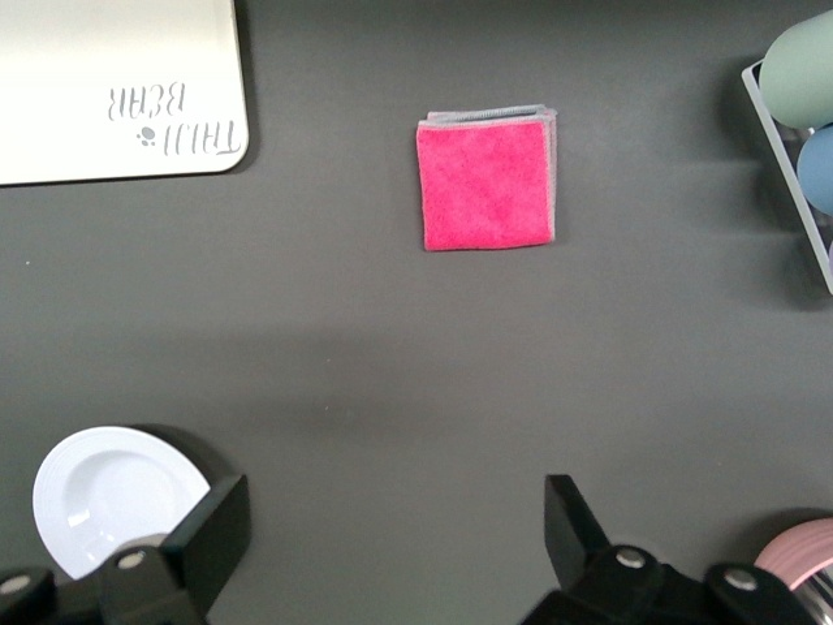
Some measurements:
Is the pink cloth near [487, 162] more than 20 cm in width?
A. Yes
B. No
B
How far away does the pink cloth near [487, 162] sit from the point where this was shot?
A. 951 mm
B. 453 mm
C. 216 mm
B
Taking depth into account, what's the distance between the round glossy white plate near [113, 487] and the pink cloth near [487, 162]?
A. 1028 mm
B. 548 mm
B
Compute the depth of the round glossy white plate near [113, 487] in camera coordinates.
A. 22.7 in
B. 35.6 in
A
